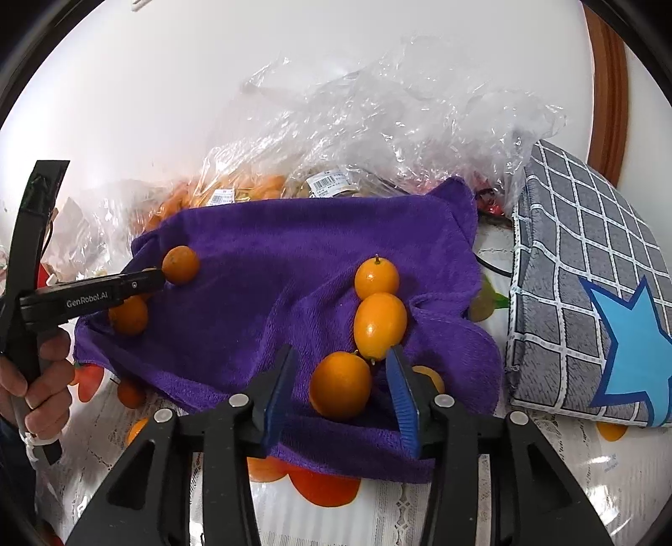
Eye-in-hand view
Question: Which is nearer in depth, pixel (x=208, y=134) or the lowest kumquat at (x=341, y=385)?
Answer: The lowest kumquat at (x=341, y=385)

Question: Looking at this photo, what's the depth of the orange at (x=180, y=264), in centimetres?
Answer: 21.7 cm

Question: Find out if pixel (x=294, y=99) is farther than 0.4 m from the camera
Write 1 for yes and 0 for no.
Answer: 0

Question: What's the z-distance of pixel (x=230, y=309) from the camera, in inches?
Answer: 7.8 in

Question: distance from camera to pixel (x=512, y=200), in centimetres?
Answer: 20.0 cm

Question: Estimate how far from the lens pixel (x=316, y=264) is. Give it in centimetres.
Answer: 22.5 cm

